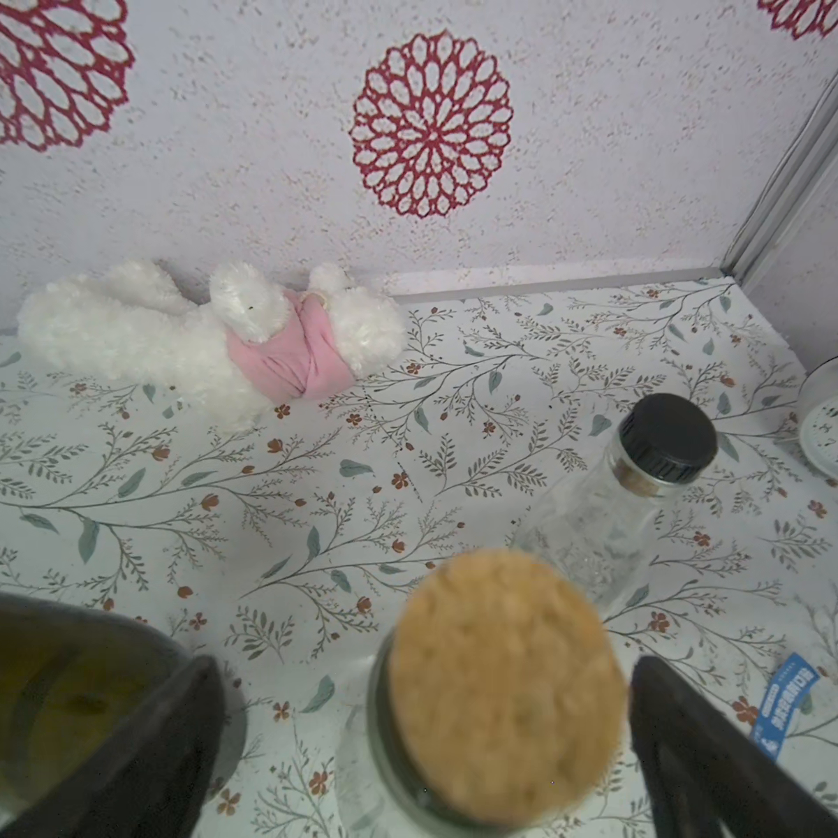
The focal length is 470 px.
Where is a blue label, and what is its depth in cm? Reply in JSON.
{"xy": [796, 676], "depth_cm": 35.8}
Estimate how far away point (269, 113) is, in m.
0.44
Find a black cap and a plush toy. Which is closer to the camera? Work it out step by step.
Black cap: pixel (666, 431), depth ≈ 16.1 cm
Plush toy: pixel (251, 350), depth ≈ 38.5 cm
Compare the depths: 16.1 < 38.5
Closer to the camera: black cap
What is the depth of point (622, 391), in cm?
51.1
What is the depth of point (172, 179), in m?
0.46
